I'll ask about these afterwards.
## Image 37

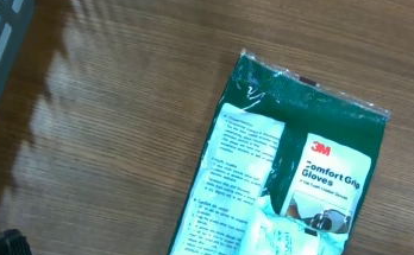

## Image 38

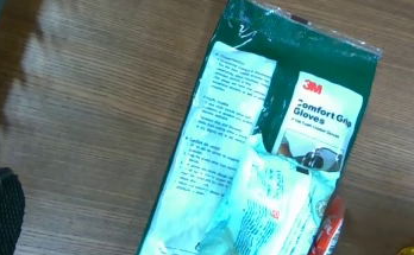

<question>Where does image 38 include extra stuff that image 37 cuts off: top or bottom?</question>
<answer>bottom</answer>
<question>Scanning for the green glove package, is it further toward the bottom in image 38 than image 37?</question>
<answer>no</answer>
